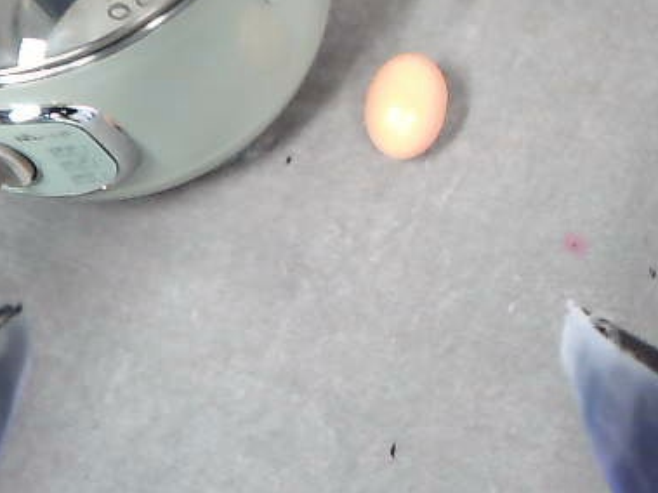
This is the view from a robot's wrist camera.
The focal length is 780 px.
From this photo, how wide is the egg @ (407, 94)?
1: 6 cm
2: 4 cm
2
Estimate how far from the lens the egg @ (407, 94) is.
1: 40 cm
2: 13 cm
3: 23 cm
4: 7 cm
1
